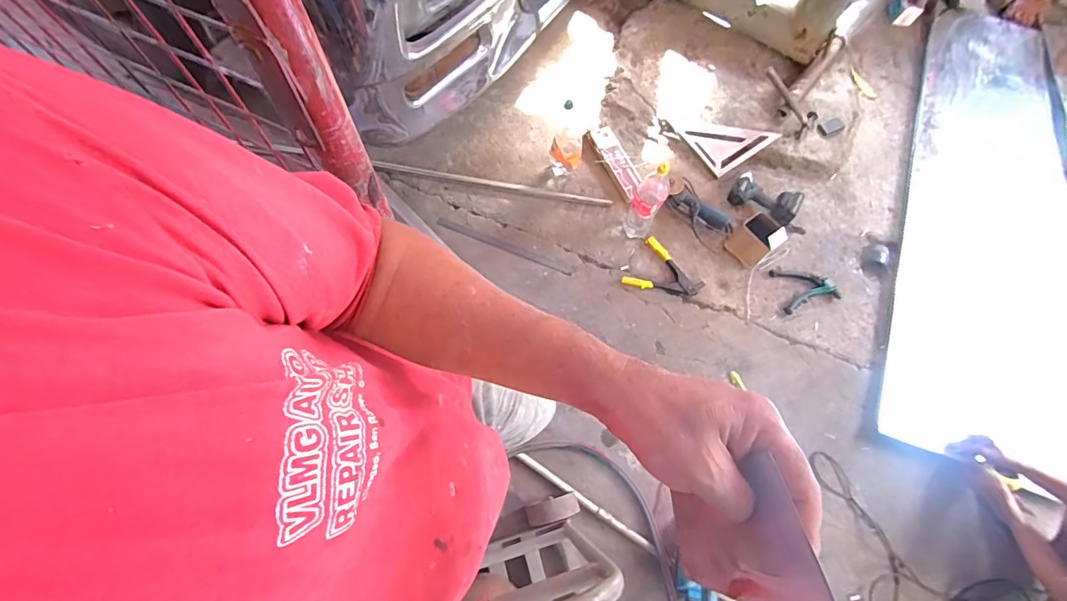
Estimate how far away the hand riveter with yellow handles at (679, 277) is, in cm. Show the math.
Endpoints: (644, 239), (699, 290)
Physical span ≈ 25.4 cm
Span in pixels = √((699 - 644)² + (290 - 239)²) = 75 px
Focal length ≈ 470 px
Distance from the camera = focal length · physical span / span in pixels = 470 · 25.4 / 75 = 159.2 cm
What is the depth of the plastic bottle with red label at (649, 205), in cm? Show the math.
Endpoints: (668, 163), (627, 237)
Physical span ≈ 27.5 cm
Span in pixels = √((668 - 627)² + (237 - 163)²) = 85 px
Distance from the camera = focal length · physical span / span in pixels = 470 · 27.5 / 85 = 152.1 cm
